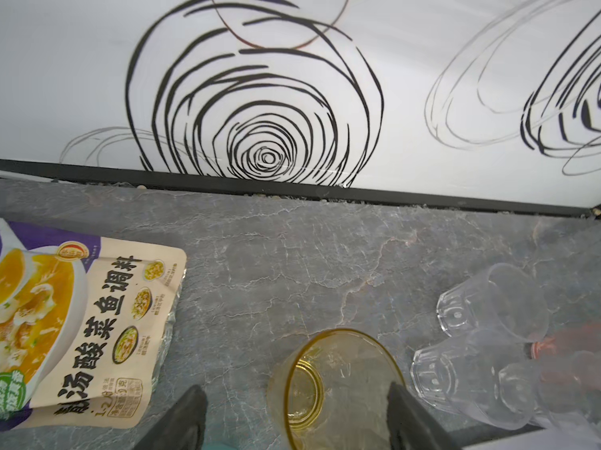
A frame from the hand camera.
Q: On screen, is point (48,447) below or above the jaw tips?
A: Below
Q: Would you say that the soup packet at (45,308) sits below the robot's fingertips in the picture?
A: No
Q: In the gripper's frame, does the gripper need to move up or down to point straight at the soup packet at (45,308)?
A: Down
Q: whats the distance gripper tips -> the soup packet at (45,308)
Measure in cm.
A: Around 26.7cm
